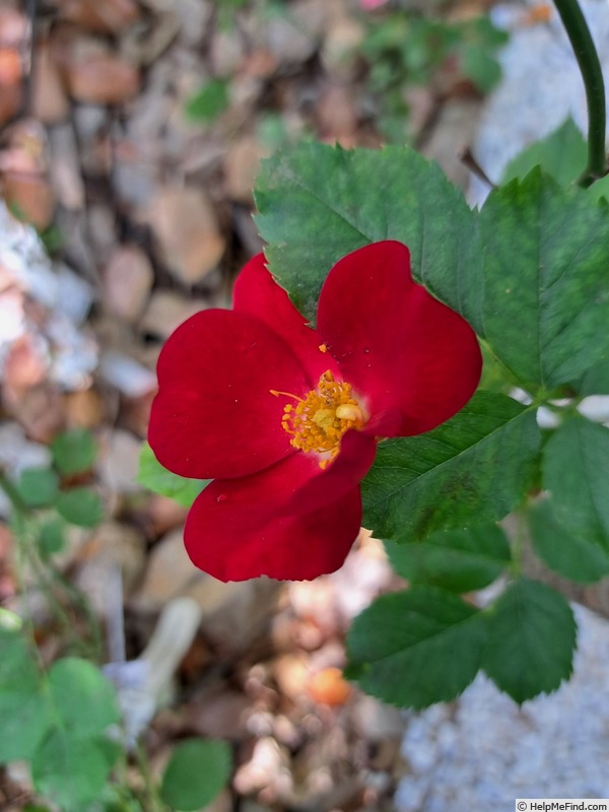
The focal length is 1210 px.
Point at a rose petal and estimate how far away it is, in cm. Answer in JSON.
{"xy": [397, 340], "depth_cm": 18.7}
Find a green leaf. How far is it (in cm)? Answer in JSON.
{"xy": [362, 214], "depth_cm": 20.6}
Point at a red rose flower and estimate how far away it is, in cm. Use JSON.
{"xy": [303, 408], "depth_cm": 21.2}
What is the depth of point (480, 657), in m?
0.250
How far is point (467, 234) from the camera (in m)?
0.199
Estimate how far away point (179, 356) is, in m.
0.199
